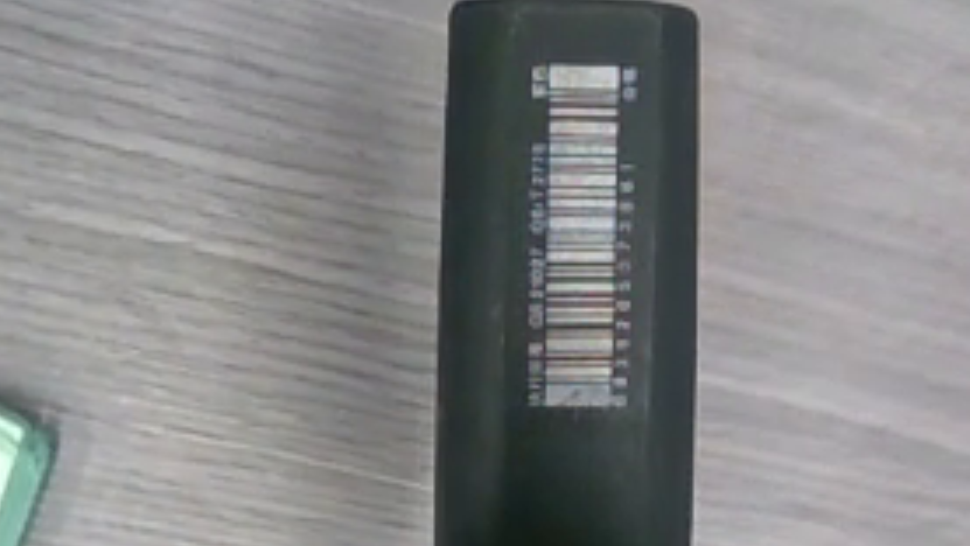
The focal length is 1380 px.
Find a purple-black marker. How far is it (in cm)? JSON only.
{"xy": [569, 187], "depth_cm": 12.9}
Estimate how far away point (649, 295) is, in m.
0.133
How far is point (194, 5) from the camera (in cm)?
22.5
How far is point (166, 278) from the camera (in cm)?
22.9
